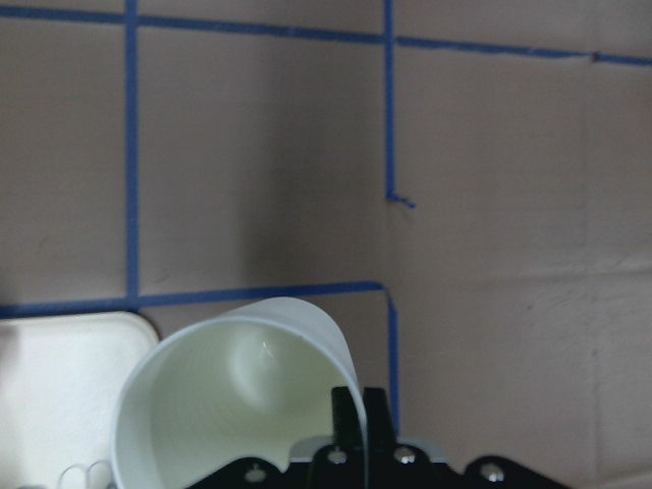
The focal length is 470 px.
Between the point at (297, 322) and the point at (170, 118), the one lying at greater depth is the point at (170, 118).
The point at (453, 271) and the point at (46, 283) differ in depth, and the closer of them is the point at (46, 283).
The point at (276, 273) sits 43.1 cm from the camera.
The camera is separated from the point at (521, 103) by 46.9 cm.
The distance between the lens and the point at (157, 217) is 41.0 cm.
